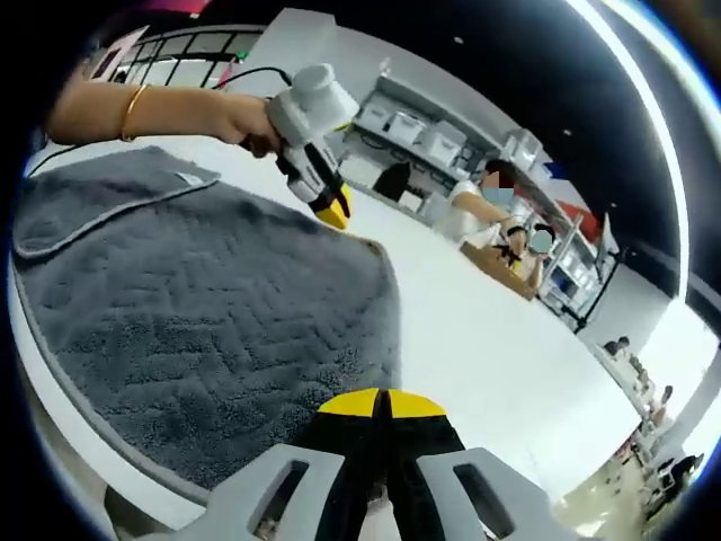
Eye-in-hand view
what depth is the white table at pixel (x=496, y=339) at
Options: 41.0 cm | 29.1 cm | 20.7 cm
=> 29.1 cm
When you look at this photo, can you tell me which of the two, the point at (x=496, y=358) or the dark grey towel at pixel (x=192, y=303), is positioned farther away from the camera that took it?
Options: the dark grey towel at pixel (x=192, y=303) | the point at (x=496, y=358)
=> the point at (x=496, y=358)
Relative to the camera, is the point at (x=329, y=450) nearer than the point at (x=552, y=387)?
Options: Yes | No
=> Yes
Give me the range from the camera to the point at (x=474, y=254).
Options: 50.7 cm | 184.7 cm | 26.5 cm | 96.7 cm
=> 96.7 cm
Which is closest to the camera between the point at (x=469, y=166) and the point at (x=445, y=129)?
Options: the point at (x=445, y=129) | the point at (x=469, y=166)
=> the point at (x=445, y=129)
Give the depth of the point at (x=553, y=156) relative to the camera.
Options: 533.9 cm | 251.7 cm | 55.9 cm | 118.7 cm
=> 251.7 cm
